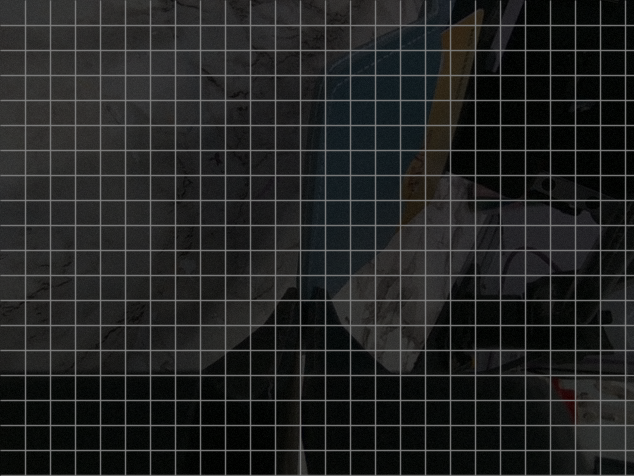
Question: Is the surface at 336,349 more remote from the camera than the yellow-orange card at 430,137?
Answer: No.

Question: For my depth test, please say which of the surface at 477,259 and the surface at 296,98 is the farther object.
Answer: surface at 477,259

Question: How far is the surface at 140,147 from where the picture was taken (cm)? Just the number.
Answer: 14.8

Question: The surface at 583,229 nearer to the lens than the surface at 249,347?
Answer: No.

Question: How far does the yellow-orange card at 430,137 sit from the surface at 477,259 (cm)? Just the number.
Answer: 48.4

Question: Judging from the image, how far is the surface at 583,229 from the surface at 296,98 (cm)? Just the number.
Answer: 63.4

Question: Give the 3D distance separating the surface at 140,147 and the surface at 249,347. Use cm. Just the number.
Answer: 9.1

